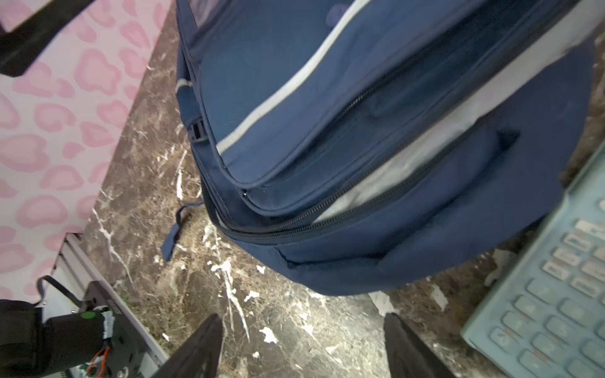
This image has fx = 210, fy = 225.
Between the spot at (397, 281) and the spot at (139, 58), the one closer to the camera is the spot at (397, 281).
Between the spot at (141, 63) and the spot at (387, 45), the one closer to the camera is the spot at (387, 45).
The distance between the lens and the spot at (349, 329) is 16.8 cm.
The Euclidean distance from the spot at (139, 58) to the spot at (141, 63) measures 1.1 cm.
